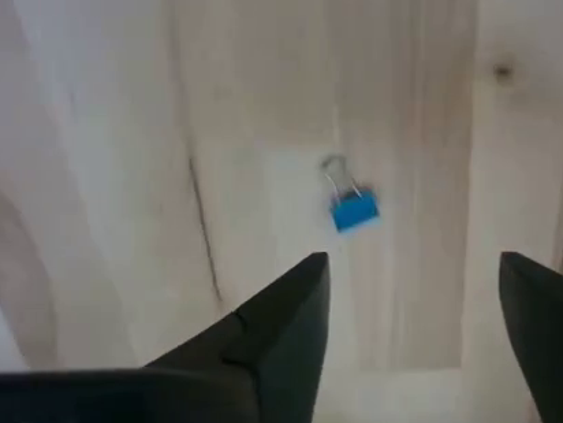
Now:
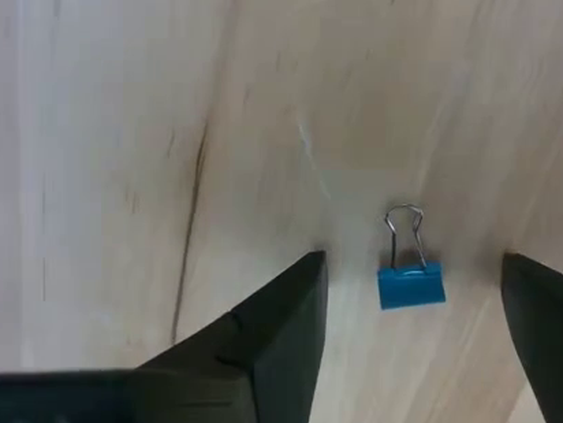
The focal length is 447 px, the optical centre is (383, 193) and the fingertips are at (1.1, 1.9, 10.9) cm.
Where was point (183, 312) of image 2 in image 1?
[218, 275]
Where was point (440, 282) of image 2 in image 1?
[369, 202]
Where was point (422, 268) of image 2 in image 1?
[356, 197]
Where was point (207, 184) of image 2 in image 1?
[203, 183]
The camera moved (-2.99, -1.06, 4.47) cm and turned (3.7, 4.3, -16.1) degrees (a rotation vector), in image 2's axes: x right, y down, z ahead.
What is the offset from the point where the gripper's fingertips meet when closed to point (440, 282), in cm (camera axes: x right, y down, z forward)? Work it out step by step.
Match in image 1: (369, 202)
Lens distortion: small
Corrected for the turn = (369, 202) rotated by (-3.7, -4.3, 16.1) degrees = (330, 222)
Parallax in x = 330 - 440 = -110 px
Pixels from centre = 330 - 383 = -53 px
Depth = (focal length * move right - pixels from centre * move ahead) / parallax = (447 * (-2.99) - (-53) * 4.47) / (-110) = (-1336.53 - (-236.91)) / (-110) = -1099.62 / (-110) = 10.0 cm
Right of the camera = (x - centre x) * depth / focal length = (440 - 383) * 10.0 / 447 = 1.3 cm
Down from the camera = (y - centre y) * depth / focal length = (282 - 193) * 10.0 / 447 = 2.0 cm
Offset = (right, down, depth) - fingertips = (1.3, 2.0, 10.0) - (1.1, 1.9, 10.9) = (0.2, 0.1, -0.9) cm
Between the fingers? yes
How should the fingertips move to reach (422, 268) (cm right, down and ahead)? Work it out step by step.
Match in image 1: (356, 197)
Lens distortion: small
Corrected for the turn = (356, 197) rotated by (-3.7, -4.3, 16.1) degrees = (318, 213)
Parallax in x = 318 - 422 = -104 px
Pixels from centre = 318 - 383 = -65 px
Depth = (focal length * move right - pixels from centre * move ahead) / parallax = (447 * (-2.99) - (-65) * 4.47) / (-104) = (-1336.53 - (-290.55)) / (-104) = -1045.98 / (-104) = 10.1 cm
Right of the camera = (x - centre x) * depth / focal length = (422 - 383) * 10.1 / 447 = 0.9 cm
Down from the camera = (y - centre y) * depth / focal length = (268 - 193) * 10.1 / 447 = 1.7 cm
Offset = (right, down, depth) - fingertips = (0.9, 1.7, 10.1) - (1.1, 1.9, 10.9) = (-0.2, -0.2, -0.8) cm
Between the fingers? yes
